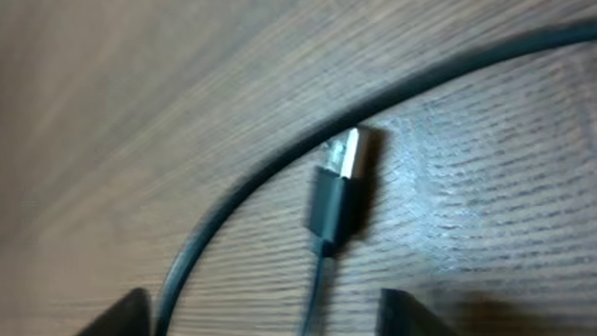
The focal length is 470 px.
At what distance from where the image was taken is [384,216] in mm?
118

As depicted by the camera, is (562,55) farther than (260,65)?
No

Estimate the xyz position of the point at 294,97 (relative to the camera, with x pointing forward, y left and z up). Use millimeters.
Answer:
(143, 1, 22)

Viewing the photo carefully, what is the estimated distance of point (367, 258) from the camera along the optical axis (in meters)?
0.121

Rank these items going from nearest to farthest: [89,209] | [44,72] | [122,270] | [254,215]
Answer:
[254,215], [122,270], [89,209], [44,72]

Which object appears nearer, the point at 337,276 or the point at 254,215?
the point at 337,276

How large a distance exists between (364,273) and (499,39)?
0.064 metres

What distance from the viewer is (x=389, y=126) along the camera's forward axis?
11.8cm

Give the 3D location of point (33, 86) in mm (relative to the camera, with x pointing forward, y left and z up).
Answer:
(361, 216, 66)

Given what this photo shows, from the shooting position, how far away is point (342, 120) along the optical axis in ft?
0.424

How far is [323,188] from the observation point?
0.405 ft

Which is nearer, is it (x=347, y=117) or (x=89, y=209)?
(x=347, y=117)

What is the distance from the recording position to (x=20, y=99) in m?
0.389

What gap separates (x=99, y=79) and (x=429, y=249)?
22.1cm

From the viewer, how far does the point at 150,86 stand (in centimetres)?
21.3

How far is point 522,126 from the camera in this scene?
3.76 inches

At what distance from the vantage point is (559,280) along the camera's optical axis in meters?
0.090

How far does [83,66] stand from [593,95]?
276 mm

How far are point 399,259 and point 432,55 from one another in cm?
4.9

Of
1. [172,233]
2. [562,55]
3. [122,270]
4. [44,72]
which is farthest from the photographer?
[44,72]

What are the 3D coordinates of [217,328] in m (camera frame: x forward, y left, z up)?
(0.165, 0.029, -0.056)

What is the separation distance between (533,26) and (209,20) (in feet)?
0.405

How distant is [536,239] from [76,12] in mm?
307
